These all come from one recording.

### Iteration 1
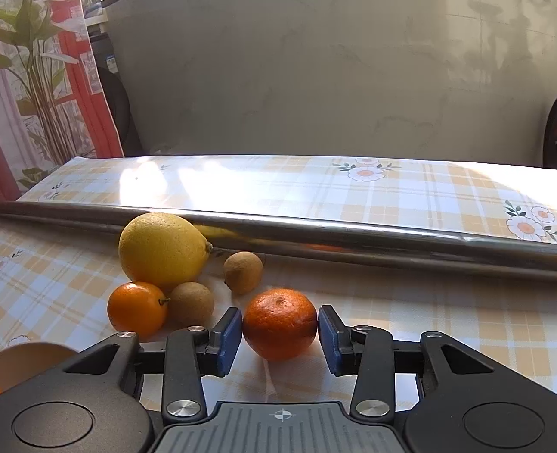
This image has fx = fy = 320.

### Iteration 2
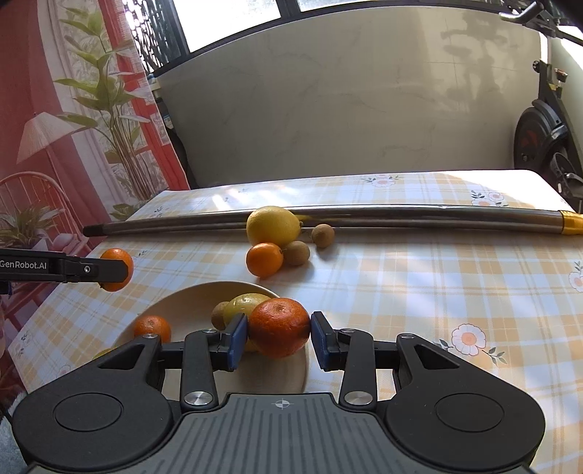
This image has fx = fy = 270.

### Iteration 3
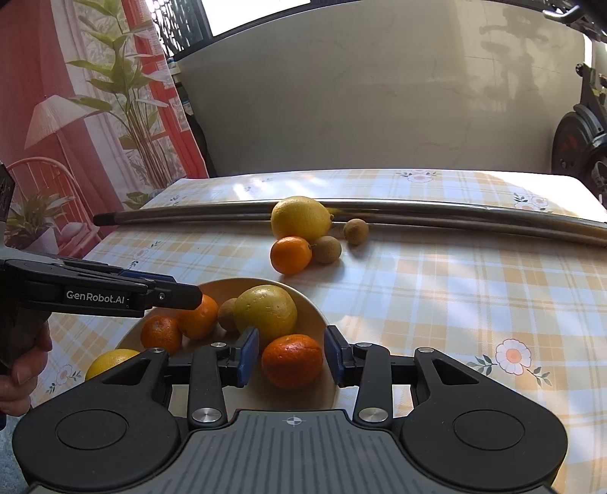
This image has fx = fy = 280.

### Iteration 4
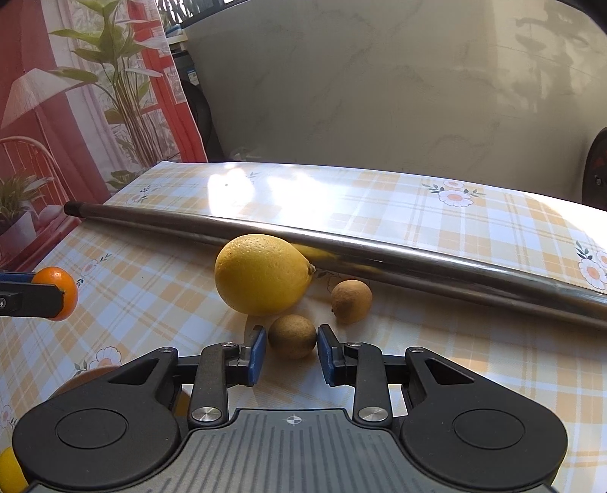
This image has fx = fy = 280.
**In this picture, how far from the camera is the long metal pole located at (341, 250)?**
The long metal pole located at (341, 250) sits about 19.6 cm away.

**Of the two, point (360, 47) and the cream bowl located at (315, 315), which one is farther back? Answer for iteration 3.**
Probably point (360, 47).

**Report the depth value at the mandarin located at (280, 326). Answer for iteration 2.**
13.1 cm from the camera.

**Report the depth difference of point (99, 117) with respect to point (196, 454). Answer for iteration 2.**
Around 69.9 cm, I think.

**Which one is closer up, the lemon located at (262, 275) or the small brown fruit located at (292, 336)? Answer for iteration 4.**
The small brown fruit is in front.

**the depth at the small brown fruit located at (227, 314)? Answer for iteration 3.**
22.3 cm, roughly.

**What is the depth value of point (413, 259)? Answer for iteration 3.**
I'd estimate 25.5 cm.

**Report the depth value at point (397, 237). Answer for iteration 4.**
23.2 cm from the camera.

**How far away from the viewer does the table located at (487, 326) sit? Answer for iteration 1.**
I'd say 15.6 cm.

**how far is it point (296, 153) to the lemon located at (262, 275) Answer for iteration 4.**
That's roughly 143.9 cm.

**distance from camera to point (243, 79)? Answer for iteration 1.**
It's about 131.5 cm away.

